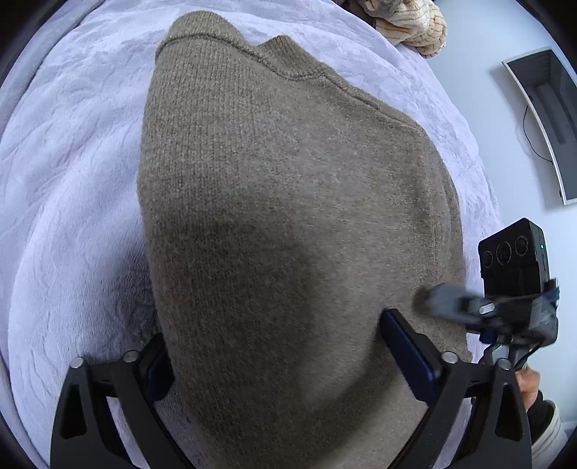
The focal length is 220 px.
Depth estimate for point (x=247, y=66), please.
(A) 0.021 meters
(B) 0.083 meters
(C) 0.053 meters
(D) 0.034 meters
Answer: (B)
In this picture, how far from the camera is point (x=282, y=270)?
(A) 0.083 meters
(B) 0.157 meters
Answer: (A)
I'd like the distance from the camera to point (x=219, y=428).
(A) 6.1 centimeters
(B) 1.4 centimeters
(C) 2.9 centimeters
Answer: (A)
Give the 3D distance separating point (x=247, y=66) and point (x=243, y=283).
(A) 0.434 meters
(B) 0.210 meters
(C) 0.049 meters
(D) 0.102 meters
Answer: (D)
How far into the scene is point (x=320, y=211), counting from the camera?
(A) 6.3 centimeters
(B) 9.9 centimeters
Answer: (B)
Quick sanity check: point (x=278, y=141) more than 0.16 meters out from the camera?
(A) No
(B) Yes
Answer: (A)
